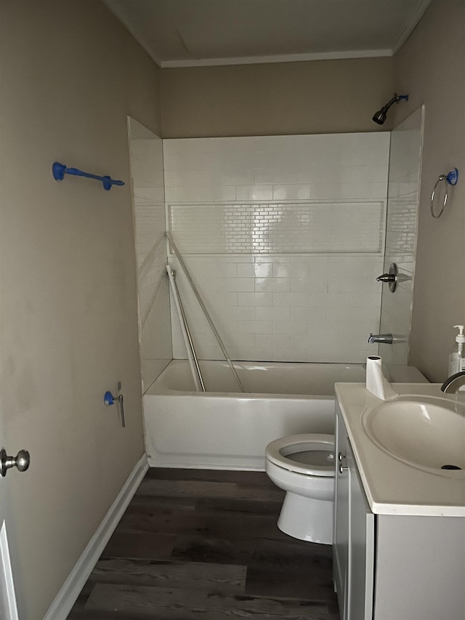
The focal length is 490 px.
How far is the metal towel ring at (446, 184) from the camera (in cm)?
200.8
